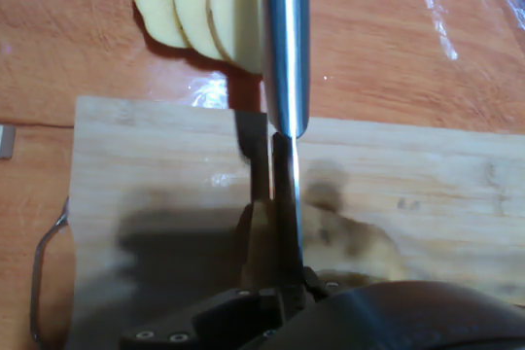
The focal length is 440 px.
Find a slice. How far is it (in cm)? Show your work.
Position in the image: (162, 25)
Edge pixels: (147, 29), (177, 18)
Apparent span = sqrt((177 - 147)^2 + (29 - 18)^2) = 32 px
Actual span: about 1.9 cm
Depth = focal length * actual span / apparent span = 440 * 1.9 / 32 = 26.1 cm
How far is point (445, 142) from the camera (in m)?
0.286
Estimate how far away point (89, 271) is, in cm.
26.8
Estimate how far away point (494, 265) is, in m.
0.289
